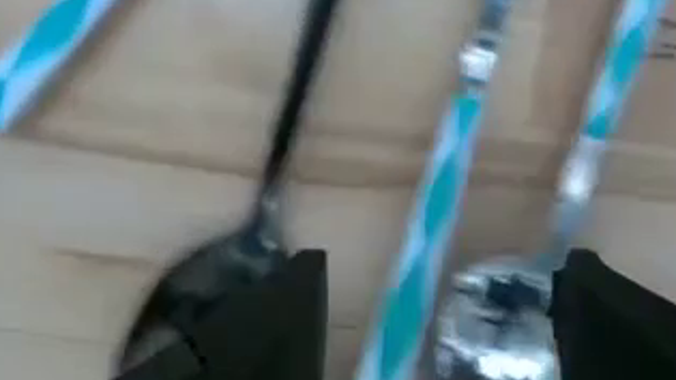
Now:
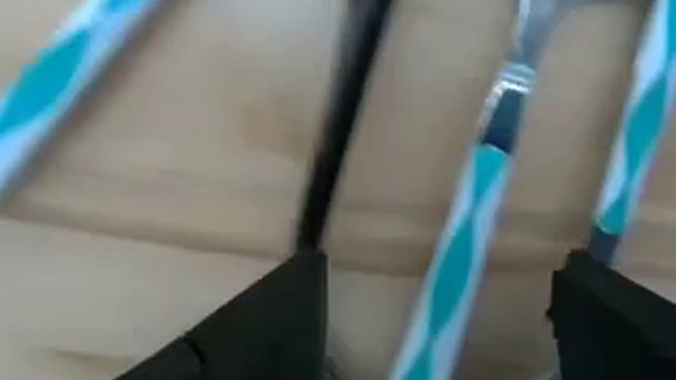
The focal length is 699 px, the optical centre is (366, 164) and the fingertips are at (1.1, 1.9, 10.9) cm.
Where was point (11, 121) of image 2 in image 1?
[29, 56]
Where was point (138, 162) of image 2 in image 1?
[134, 94]
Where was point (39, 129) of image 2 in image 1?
[52, 65]
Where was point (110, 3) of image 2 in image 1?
out of view
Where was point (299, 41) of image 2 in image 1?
out of view
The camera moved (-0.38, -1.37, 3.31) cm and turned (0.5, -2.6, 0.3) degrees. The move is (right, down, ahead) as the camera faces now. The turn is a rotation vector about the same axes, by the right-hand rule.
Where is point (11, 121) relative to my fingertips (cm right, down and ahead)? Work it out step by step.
Same point in image 1: (29, 56)
Lens distortion: small
With the camera's turn undone = (29, 56) rotated by (-0.5, 2.6, -0.3) degrees = (67, 66)
Disparity in x = 67 - 11 = 56 px
Pixels from centre = 67 - 366 = -299 px
Depth = (focal length * move right - pixels from centre * move ahead) / disparity = (699 * (-0.38) - (-299) * 3.31) / 56 = (-265.62 - (-989.69)) / 56 = 724.07 / 56 = 12.9 cm
Right of the camera = (x - centre x) * depth / focal length = (11 - 366) * 12.9 / 699 = -6.6 cm
Down from the camera = (y - centre y) * depth / focal length = (121 - 164) * 12.9 / 699 = -0.8 cm
Offset = (right, down, depth) - fingertips = (-6.6, -0.8, 12.9) - (1.1, 1.9, 10.9) = (-7.7, -2.7, 2.0) cm
Between the fingers? no
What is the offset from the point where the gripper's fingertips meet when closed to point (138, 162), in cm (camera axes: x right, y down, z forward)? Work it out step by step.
Same point in image 1: (134, 94)
Lens distortion: small
With the camera's turn undone = (134, 94) rotated by (-0.5, 2.6, -0.3) degrees = (169, 102)
Disparity in y = 102 - 162 = -60 px
Pixels from centre = 102 - 164 = -62 px
Depth = (focal length * move down - pixels from centre * move ahead) / disparity = (699 * (-1.37) - (-62) * 3.31) / (-60) = (-957.63 - (-205.22)) / (-60) = -752.41 / (-60) = 12.5 cm
Right of the camera = (x - centre x) * depth / focal length = (138 - 366) * 12.5 / 699 = -4.1 cm
Down from the camera = (y - centre y) * depth / focal length = (162 - 164) * 12.5 / 699 = 0.0 cm
Offset = (right, down, depth) - fingertips = (-4.1, 0.0, 12.5) - (1.1, 1.9, 10.9) = (-5.2, -1.9, 1.6) cm
Between the fingers? no
